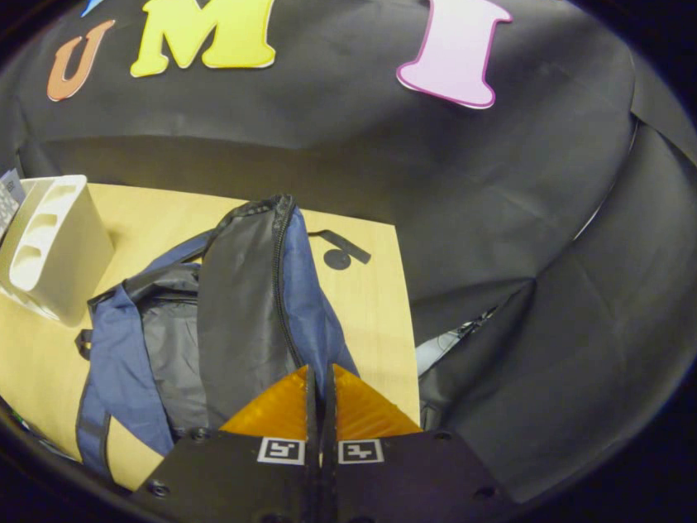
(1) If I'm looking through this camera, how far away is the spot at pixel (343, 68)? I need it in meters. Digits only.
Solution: 0.347
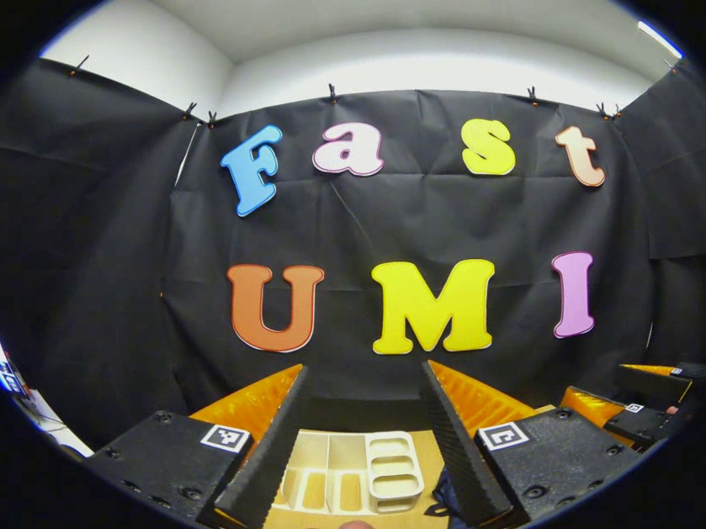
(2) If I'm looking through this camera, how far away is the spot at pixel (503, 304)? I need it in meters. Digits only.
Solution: 0.651
